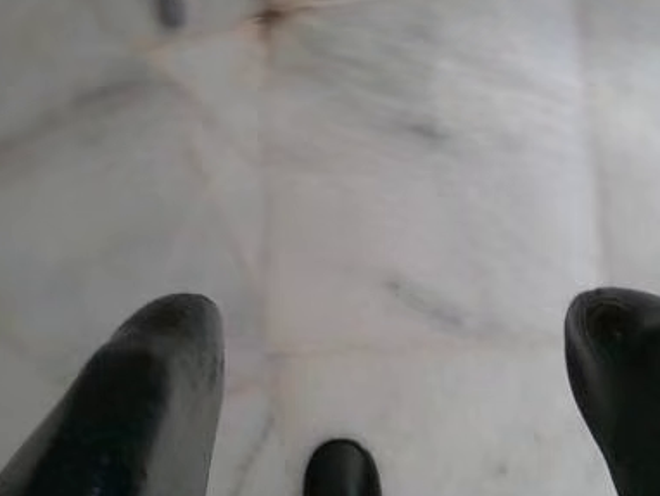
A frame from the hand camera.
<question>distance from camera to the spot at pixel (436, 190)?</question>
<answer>660mm</answer>
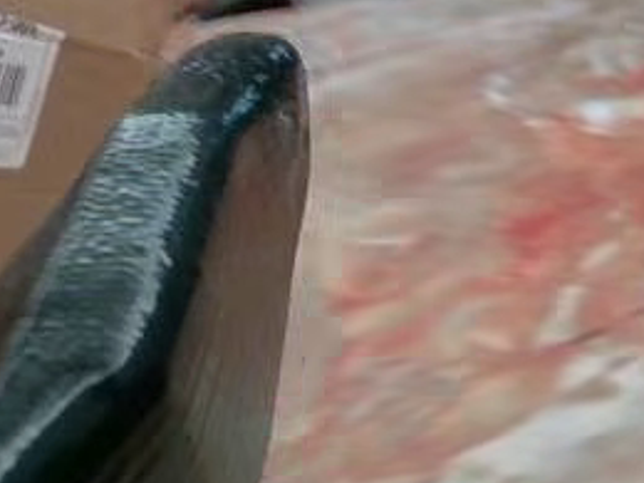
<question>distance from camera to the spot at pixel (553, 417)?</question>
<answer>272mm</answer>
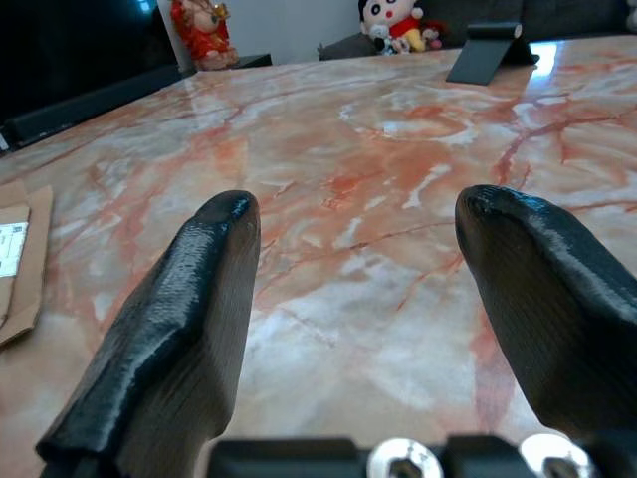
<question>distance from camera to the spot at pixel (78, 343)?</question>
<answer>211mm</answer>
